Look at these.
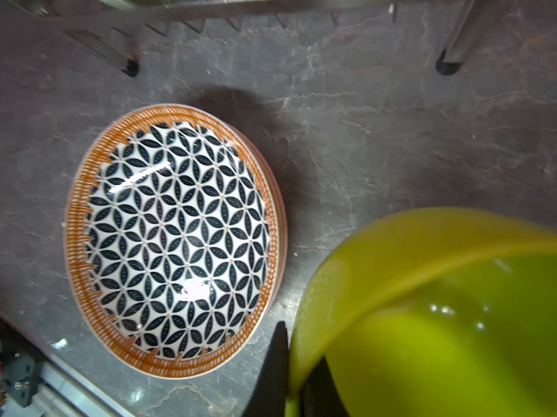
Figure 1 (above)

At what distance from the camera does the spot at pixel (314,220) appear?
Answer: 20.3 cm
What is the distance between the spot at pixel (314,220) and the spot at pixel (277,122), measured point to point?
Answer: 9.0 cm
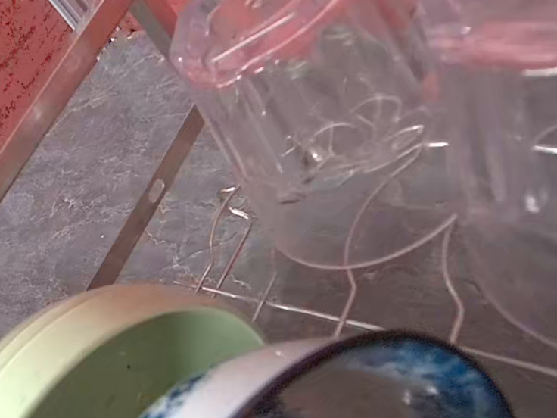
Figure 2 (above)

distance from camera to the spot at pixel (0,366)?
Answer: 10.5 cm
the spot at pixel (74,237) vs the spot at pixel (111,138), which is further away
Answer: the spot at pixel (111,138)
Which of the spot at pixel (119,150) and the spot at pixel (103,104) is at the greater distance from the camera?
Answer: the spot at pixel (103,104)
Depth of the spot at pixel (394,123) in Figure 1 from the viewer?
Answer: 17.8 cm
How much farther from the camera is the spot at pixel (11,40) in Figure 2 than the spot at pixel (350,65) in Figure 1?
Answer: 39.6 cm
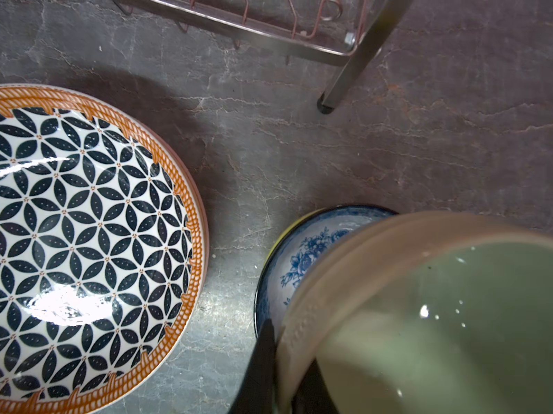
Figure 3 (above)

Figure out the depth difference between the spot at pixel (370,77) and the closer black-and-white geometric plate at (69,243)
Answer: 3.3 cm
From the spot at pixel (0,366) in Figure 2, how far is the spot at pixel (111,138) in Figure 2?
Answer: 39.8 cm
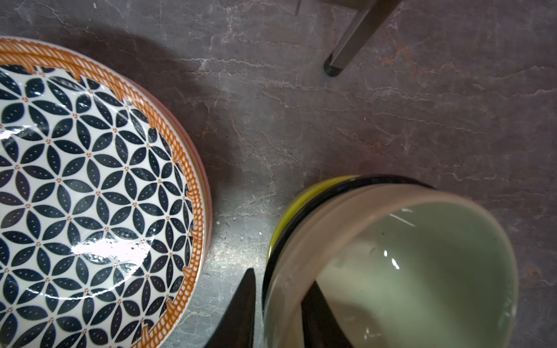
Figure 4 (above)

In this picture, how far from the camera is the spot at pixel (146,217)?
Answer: 14.9 cm
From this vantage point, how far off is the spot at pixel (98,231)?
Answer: 14.6 cm
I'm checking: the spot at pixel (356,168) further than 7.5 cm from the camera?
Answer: yep
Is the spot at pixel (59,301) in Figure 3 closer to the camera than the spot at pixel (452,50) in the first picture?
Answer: nope
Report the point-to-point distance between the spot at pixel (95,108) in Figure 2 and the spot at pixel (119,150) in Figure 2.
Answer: 11.0 cm
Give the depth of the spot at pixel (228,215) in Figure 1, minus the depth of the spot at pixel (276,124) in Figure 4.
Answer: 4.0 cm
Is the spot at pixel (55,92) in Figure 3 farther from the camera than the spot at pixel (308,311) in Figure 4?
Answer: yep
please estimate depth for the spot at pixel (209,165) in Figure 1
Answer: 21.4 cm
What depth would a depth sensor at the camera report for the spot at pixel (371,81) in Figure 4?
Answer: 17.7 cm
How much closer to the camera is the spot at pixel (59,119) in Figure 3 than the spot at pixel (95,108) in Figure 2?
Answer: 37.7 cm
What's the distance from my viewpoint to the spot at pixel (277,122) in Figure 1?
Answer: 21.3 cm
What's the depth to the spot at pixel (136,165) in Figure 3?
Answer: 17.5 cm
